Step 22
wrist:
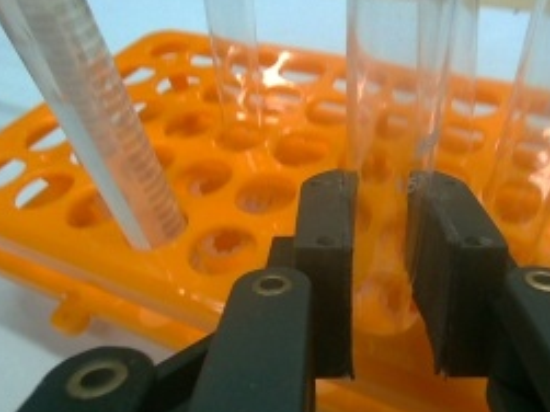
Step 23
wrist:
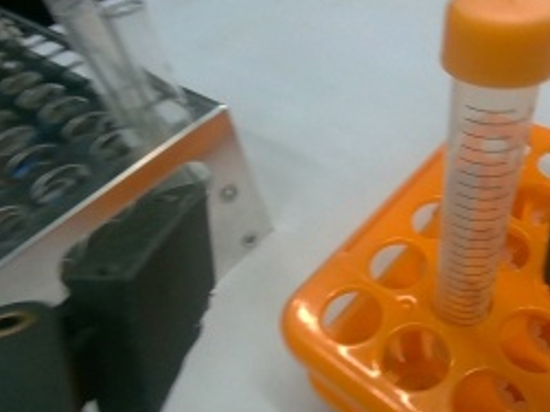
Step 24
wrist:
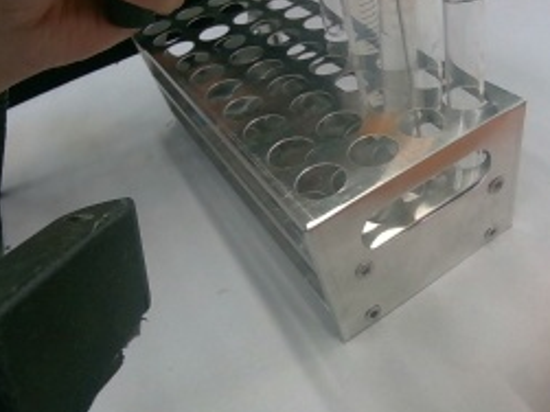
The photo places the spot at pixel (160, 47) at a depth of twelve inches.
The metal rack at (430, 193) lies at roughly seven inches from the camera.
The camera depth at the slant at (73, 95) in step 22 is four inches.
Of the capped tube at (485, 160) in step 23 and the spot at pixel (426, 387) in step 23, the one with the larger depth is the spot at pixel (426, 387) in step 23.
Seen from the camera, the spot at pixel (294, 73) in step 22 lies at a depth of eight inches.
